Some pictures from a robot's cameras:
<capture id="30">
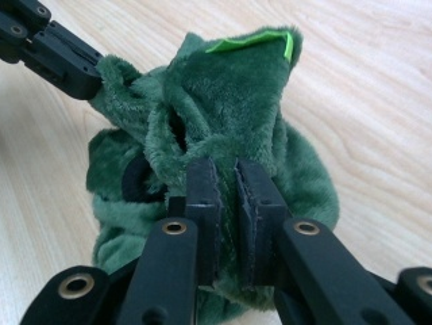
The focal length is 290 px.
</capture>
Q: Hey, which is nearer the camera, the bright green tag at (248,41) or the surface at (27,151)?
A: The bright green tag at (248,41).
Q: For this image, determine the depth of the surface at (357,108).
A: 22.4cm.
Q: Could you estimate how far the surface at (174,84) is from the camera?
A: 13.7cm.
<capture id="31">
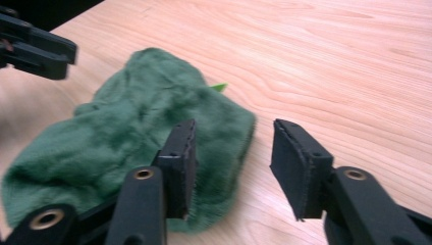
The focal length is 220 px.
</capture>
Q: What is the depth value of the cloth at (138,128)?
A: 14.9cm.
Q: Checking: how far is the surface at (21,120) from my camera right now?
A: 27.3cm.
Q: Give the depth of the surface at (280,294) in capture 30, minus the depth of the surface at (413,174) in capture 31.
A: -7.7cm.
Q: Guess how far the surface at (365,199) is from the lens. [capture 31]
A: 5.7cm.
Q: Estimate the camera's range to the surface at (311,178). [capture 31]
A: 7.1cm.
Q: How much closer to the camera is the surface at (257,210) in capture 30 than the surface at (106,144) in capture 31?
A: 7.0cm.
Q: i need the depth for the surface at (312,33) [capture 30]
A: 28.4cm.
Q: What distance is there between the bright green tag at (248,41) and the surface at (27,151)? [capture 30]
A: 19.9cm.
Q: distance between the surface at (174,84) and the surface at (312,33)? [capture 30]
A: 20.3cm.
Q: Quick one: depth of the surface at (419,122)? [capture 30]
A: 21.3cm.
